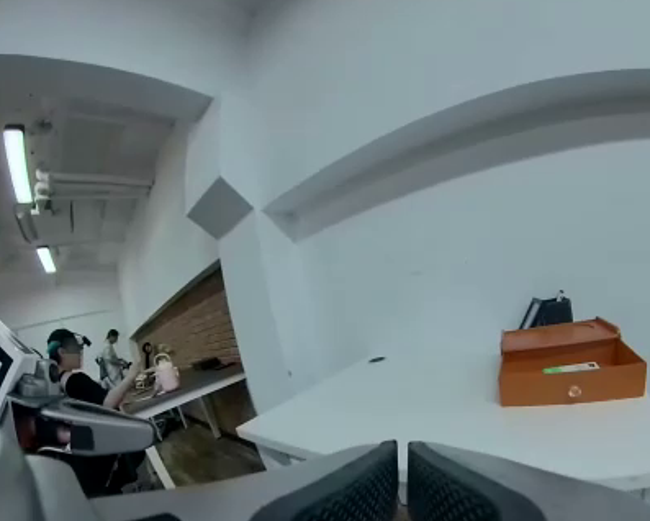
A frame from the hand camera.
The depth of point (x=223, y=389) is 2130 millimeters.
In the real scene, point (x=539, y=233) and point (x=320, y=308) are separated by 984 millimeters, point to point.
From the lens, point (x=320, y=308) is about 1215 millimeters away.
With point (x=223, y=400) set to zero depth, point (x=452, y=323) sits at -1387 millimeters.
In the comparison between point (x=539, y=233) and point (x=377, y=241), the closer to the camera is point (x=539, y=233).
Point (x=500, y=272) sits 682 millimeters from the camera.
